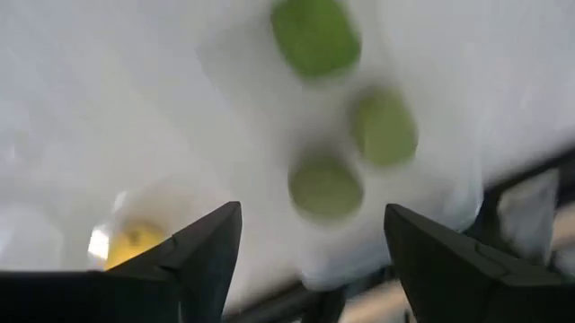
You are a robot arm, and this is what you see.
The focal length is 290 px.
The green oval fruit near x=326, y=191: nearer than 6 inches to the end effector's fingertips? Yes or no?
Yes
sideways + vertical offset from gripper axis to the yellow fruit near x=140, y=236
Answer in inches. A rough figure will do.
Left: 5 inches, then down: 3 inches
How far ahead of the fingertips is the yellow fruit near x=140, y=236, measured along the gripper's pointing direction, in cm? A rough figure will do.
11 centimetres
